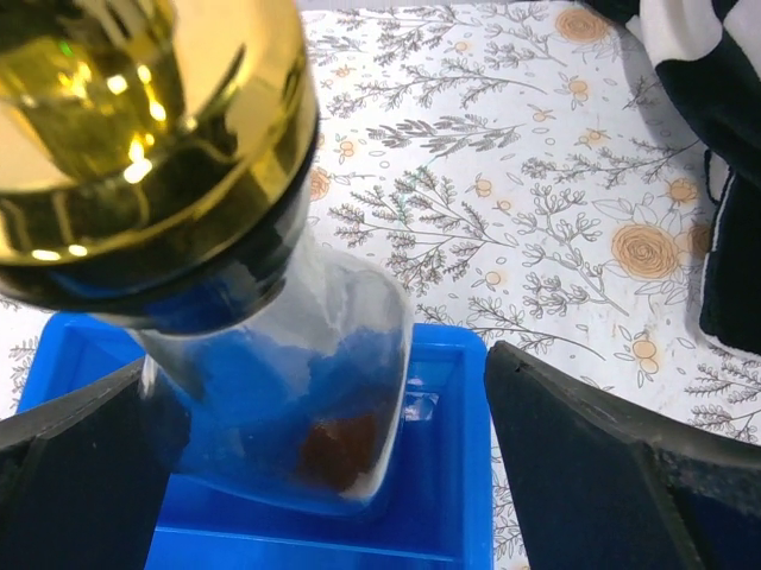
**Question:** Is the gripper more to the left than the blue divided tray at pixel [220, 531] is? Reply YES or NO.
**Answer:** NO.

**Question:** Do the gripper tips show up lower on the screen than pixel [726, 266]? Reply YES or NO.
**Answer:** YES.

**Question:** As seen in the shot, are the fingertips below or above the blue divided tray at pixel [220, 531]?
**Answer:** Above.

